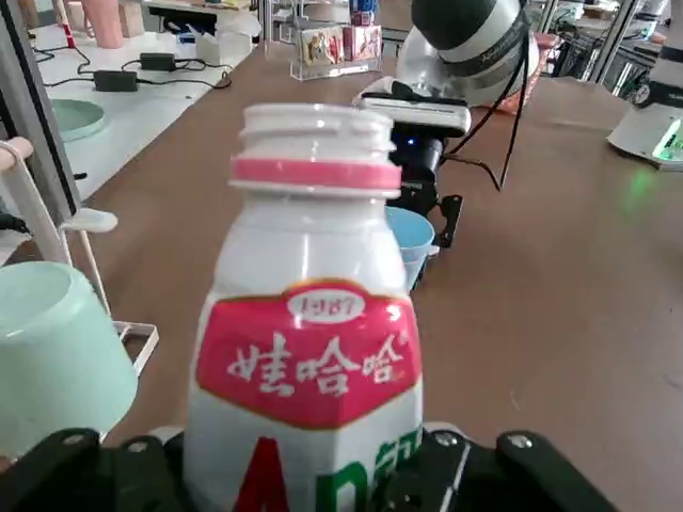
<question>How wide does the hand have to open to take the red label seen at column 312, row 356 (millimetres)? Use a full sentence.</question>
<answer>The red label seen at column 312, row 356 is roughly 26mm across.</answer>
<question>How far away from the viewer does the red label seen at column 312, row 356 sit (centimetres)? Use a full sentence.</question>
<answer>From the viewpoint of this photo, the red label seen at column 312, row 356 is 7.5cm away.</answer>
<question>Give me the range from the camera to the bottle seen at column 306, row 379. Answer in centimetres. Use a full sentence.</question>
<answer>Measured from the camera, the bottle seen at column 306, row 379 is 7.5cm away.</answer>
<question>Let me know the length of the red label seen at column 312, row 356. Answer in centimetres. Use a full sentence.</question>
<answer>Measured along its longest side, the red label seen at column 312, row 356 is about 4.5cm.</answer>
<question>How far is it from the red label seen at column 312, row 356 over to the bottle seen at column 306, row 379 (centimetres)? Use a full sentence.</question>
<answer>Going straight from the red label seen at column 312, row 356 to the bottle seen at column 306, row 379 covers 0.4cm.</answer>
